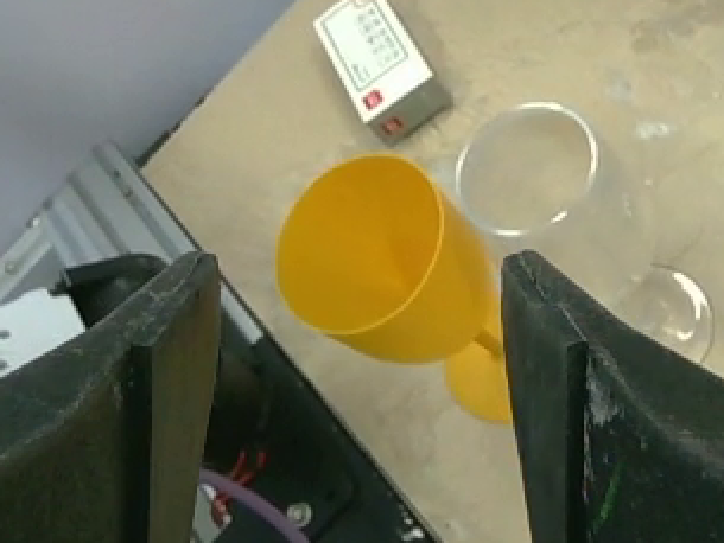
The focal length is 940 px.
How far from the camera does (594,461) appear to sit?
0.091 meters

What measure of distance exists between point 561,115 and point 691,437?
11.42 inches

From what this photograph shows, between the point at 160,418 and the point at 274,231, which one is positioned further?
the point at 274,231

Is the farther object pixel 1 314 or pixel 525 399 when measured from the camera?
pixel 1 314

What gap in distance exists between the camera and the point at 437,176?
601mm

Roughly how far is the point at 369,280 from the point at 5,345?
0.177 m

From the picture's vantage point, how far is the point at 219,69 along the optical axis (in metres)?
0.797

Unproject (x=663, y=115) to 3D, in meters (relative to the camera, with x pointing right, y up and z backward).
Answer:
(0.176, 0.092, -0.537)

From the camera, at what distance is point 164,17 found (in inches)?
29.06

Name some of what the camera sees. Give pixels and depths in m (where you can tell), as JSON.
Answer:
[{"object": "goblet", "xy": [388, 269], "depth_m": 0.468}, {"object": "clear glass", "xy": [530, 171]}]

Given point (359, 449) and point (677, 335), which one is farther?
point (359, 449)

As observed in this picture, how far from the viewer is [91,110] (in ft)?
2.473

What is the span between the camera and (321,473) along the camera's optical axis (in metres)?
0.552

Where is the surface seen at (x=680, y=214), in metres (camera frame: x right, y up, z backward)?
(0.174, 0.032, -0.509)

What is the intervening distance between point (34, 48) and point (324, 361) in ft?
1.100

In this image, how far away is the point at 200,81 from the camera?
0.794 metres

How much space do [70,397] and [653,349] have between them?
0.061 m

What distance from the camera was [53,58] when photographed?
2.319 feet
